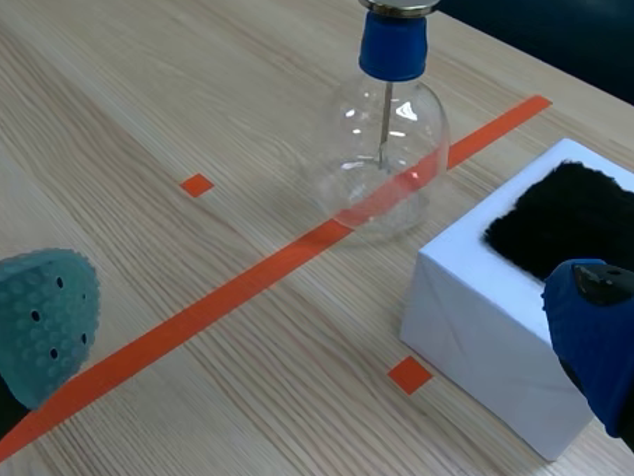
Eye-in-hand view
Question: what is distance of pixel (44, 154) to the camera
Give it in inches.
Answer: 17.6 inches

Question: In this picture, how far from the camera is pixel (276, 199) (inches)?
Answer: 16.3 inches

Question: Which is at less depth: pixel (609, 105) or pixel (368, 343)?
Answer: pixel (368, 343)

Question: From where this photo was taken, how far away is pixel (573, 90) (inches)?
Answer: 21.0 inches

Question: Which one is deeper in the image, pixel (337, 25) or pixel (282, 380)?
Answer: pixel (337, 25)

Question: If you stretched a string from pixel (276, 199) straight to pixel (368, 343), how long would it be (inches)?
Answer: 5.5 inches

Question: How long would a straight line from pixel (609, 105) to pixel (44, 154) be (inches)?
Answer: 20.0 inches

